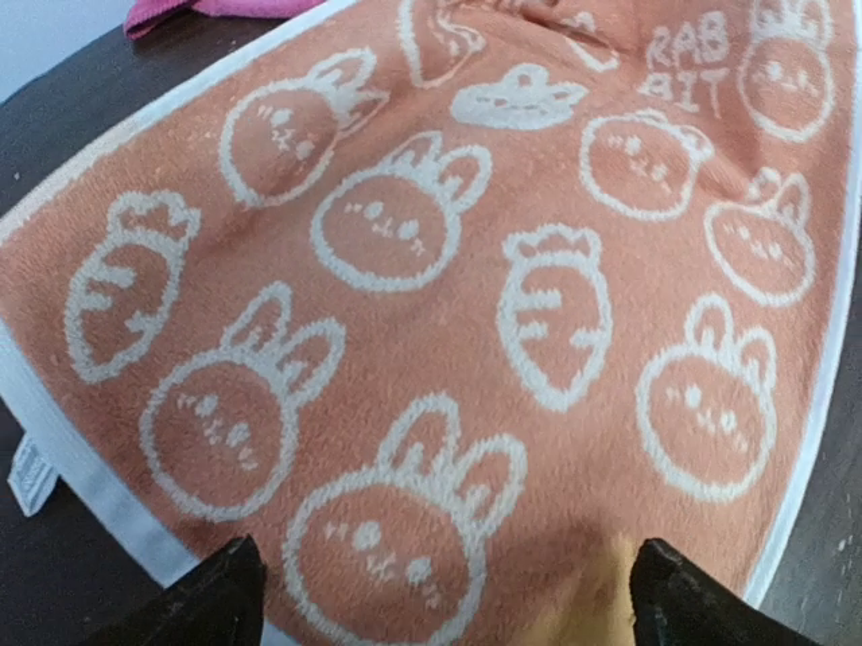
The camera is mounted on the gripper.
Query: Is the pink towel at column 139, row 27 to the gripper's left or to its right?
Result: left
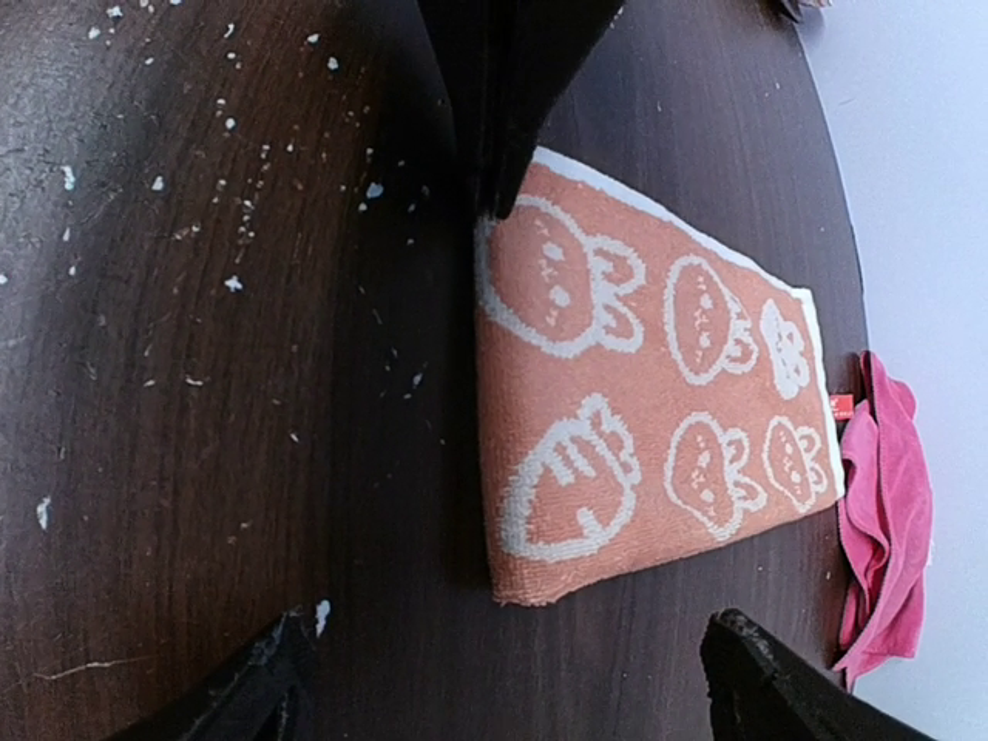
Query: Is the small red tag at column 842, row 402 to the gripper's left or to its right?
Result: right
